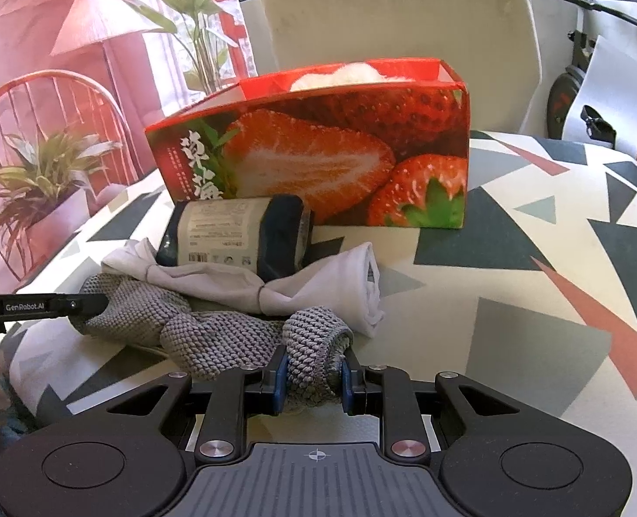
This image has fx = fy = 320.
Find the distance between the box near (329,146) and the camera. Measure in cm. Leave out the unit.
25

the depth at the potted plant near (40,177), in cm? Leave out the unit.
39

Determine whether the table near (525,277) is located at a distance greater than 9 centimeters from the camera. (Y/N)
Y

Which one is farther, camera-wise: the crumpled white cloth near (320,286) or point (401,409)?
crumpled white cloth near (320,286)

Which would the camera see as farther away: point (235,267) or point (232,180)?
point (232,180)

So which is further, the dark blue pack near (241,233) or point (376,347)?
dark blue pack near (241,233)

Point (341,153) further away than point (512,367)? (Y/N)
Y

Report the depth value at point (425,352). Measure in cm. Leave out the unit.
18

